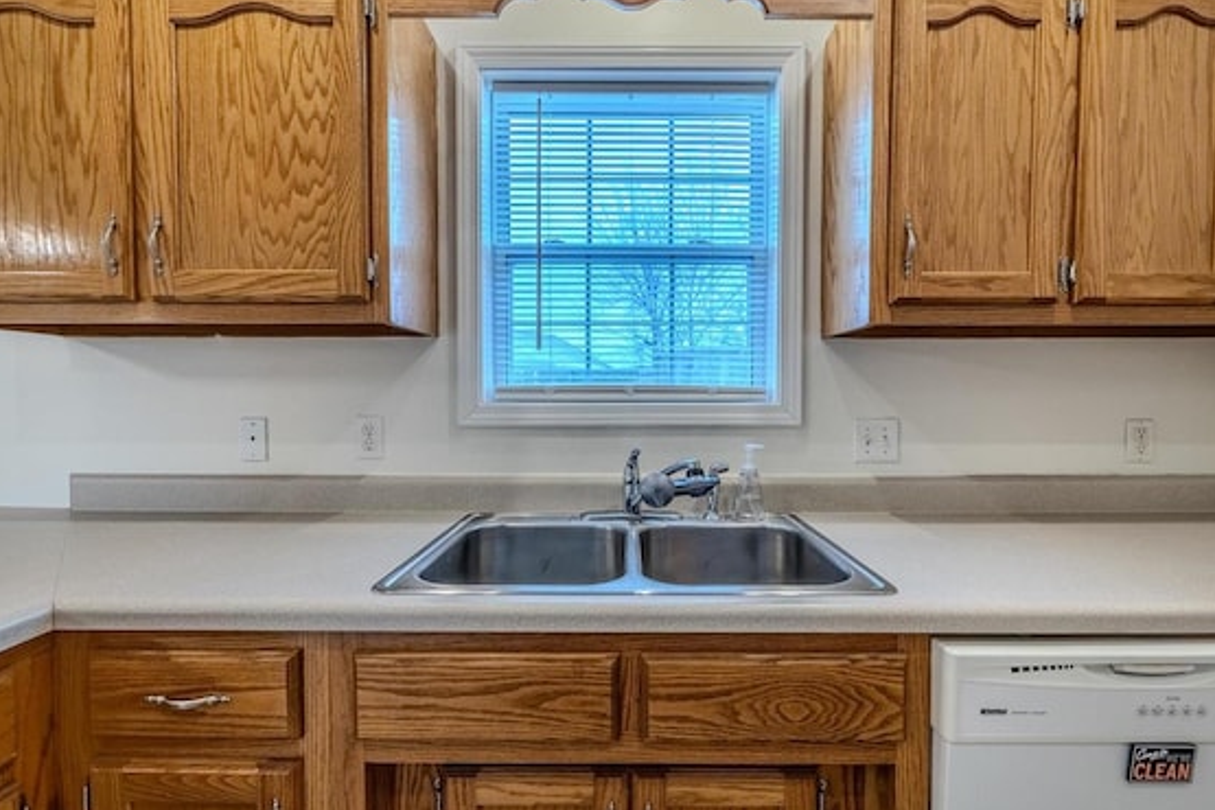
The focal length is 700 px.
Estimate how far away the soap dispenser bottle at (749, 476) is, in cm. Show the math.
Endpoints: (749, 442), (749, 519)
Real size: about 18.8 cm
Size in the image = 519 - 442 = 77 px
Depth = focal length * real size / size in the image = 700 * 18.8 / 77 = 170.9 cm
